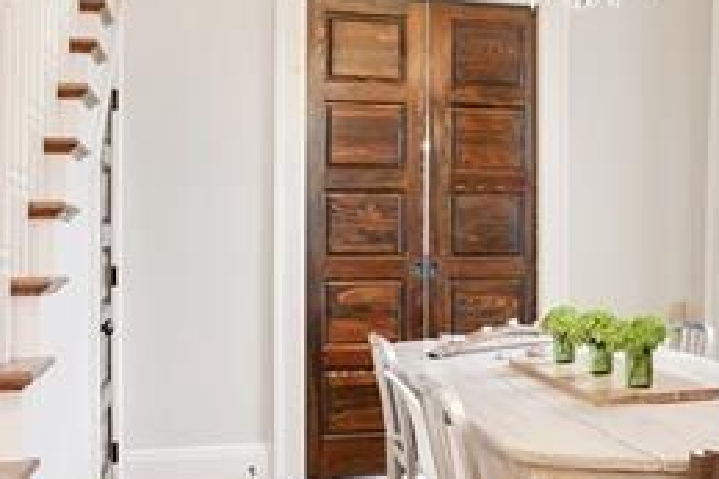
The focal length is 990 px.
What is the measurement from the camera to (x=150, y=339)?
4.98 m

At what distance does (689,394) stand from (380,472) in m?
2.65

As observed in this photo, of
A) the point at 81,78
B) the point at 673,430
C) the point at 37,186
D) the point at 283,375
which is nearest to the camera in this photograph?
the point at 673,430

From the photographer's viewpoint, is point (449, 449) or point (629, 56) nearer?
point (449, 449)

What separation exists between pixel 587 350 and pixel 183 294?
96.7 inches

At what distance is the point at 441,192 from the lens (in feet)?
17.1

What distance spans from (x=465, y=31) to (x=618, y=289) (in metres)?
1.63

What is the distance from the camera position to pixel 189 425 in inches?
196

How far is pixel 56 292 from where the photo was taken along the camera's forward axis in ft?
8.97

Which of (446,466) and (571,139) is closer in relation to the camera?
(446,466)

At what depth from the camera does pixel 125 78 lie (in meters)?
4.98

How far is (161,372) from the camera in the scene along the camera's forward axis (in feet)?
16.4

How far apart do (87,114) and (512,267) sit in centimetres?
261

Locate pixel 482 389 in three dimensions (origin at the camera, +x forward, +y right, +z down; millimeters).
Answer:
(2979, 376, 453)

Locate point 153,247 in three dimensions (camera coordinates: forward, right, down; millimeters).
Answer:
(4992, -957, 44)

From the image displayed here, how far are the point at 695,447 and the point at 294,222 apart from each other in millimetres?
3129

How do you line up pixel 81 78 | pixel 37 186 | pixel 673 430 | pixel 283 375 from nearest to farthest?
pixel 673 430
pixel 37 186
pixel 81 78
pixel 283 375

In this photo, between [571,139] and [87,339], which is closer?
[87,339]

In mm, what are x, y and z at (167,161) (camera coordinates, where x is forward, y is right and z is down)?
(5016, -895, -368)

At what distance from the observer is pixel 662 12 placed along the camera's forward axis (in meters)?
5.42

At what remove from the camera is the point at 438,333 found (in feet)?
17.0

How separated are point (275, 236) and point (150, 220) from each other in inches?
22.9

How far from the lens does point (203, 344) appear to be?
5.03 m
